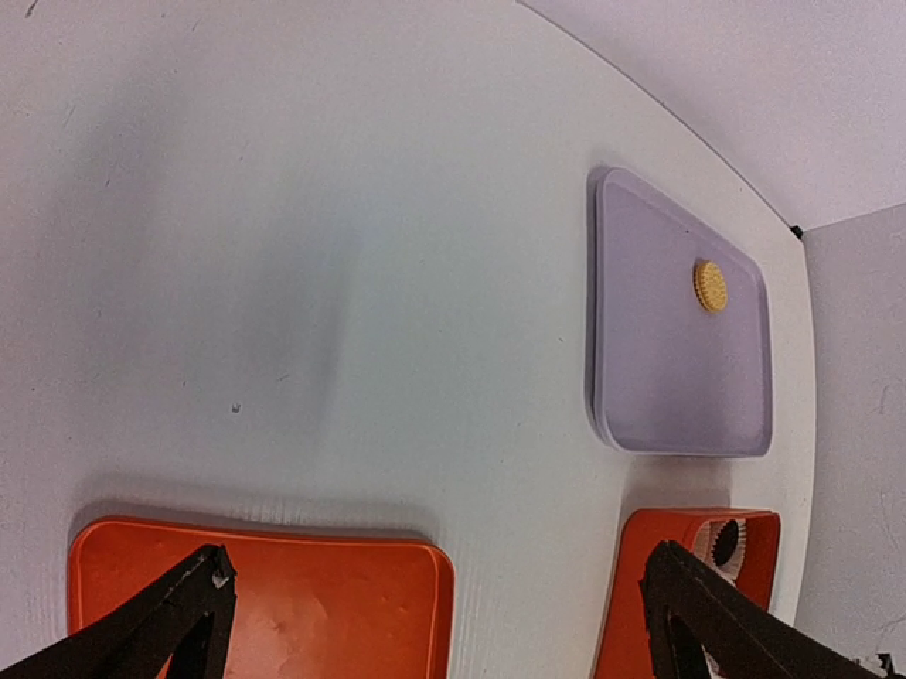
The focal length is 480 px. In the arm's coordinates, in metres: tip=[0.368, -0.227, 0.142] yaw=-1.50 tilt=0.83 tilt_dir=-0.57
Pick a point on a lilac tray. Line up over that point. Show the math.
Lilac tray: at (681, 371)
Spot straight below the gripper: (278, 495)
Error right in the picture ≈ 0.316 m
Error up in the picture ≈ 0.072 m
Picture right, in the arm's axes = (cos(yaw), sin(yaw)) = (cos(-1.50), sin(-1.50)) = (0.071, -0.997)
Picture up, in the arm's axes = (-sin(yaw), cos(yaw)) = (0.997, 0.071)
Move = error right × picture right + error up × picture up = 0.316 × (0.071, -0.997) + 0.072 × (0.997, 0.071) = (0.094, -0.310) m
Target = tip + move = (0.368, -0.227) + (0.094, -0.310) = (0.462, -0.537) m
Length of the move = √(0.094² + (-0.310)²) = 0.324 m
Already lined up (within 0.02 m)? 0.324 ≥ 0.02, so no
